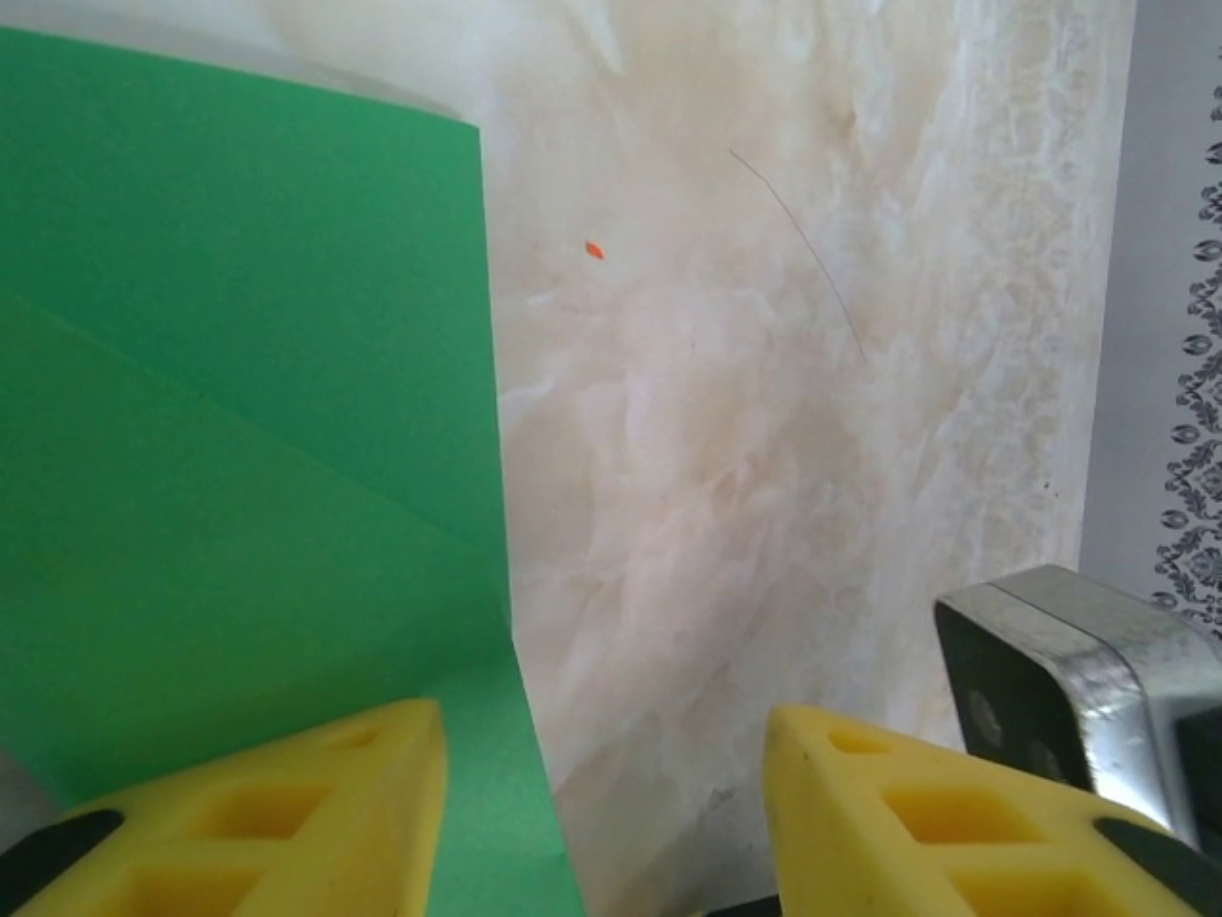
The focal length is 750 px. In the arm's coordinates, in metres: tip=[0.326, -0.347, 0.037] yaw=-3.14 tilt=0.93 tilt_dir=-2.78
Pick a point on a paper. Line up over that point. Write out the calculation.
Paper: pixel (230, 478)
Spot straight below the gripper: (508, 698)
Error right in the image ~ -0.035 m
Error up in the image ~ 0.036 m
Image right, in the arm's axes = (cos(yaw), sin(yaw)) = (cos(-3.14), sin(-3.14)) = (-1.000, -0.002)
Image up, in the arm's axes = (-sin(yaw), cos(yaw)) = (0.002, -1.000)
Move = error right * image right + error up * image up = -0.035 * (-1.000, -0.002) + 0.036 * (0.002, -1.000) = (0.035, -0.036) m
Target = tip + move = (0.326, -0.347) + (0.035, -0.036) = (0.361, -0.383) m
Distance to move = sqrt(0.035**2 + (-0.036)**2) = 0.050 m
Lined up before the move (within 0.02 m)? 0.050 >= 0.02, so no
